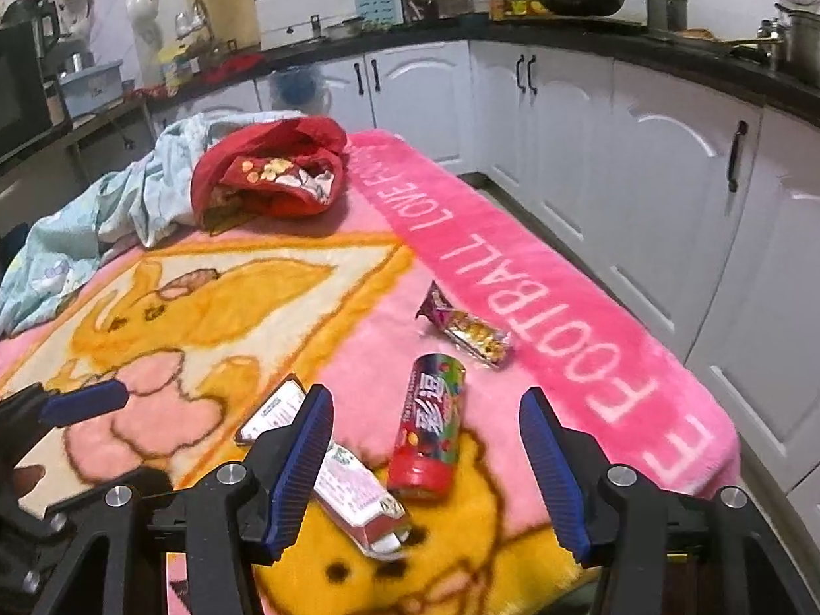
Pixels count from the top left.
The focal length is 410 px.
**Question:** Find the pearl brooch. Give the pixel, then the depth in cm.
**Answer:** No pearl brooch visible

**Question:** distance camera the small purple-and-yellow wrapper
Measure in cm. Leave out the unit.
**Answer:** 29.2

**Question:** Point to a red cylindrical tube.
**Answer:** [430, 430]

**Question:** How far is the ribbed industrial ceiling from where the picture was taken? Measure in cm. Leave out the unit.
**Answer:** Not in this picture

